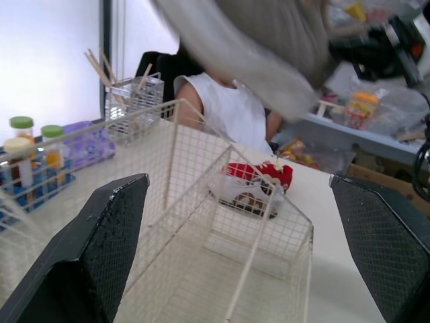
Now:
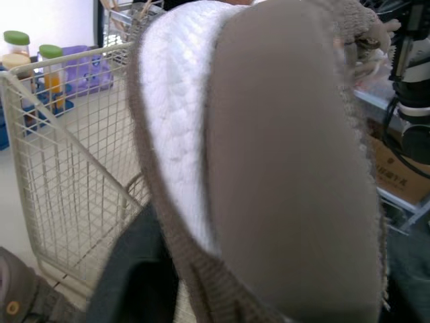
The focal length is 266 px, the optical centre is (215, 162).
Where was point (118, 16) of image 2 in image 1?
[118, 91]
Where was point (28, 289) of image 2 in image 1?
out of view
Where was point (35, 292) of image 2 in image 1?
out of view
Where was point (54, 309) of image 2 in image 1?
out of view
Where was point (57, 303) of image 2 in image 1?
out of view
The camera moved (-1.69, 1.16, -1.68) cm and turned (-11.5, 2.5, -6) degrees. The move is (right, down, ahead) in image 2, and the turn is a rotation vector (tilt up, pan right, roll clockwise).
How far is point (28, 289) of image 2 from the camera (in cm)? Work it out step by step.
Same point in image 1: out of view, so can't triangulate
Depth ≈ 21.6 cm
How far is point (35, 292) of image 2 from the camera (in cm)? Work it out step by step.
Same point in image 1: out of view, so can't triangulate
Depth ≈ 21.8 cm
